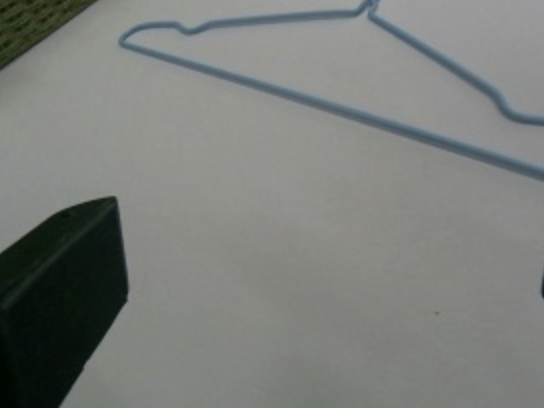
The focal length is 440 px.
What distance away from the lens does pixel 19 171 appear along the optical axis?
1.078 feet

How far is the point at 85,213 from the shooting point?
0.085 metres

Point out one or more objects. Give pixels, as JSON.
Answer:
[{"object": "hanger", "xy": [389, 121]}]

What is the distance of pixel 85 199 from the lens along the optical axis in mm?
297

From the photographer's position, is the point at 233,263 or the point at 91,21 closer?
the point at 233,263

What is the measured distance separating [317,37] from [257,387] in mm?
258

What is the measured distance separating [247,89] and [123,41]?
0.153 meters

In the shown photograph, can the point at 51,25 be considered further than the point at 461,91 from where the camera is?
Yes

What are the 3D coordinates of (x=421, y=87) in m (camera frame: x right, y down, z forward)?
(0.099, -0.078, 0.283)

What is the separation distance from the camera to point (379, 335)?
0.663 ft

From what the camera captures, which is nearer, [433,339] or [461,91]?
[433,339]

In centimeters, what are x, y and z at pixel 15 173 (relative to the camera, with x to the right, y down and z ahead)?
(-19.1, -2.3, 32.9)

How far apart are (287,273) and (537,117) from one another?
0.563ft

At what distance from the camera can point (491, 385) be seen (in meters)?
0.179

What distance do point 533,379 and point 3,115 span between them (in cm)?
41.7

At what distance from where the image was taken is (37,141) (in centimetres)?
34.4

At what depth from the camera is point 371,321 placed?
20.6 centimetres

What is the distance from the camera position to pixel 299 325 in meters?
0.214
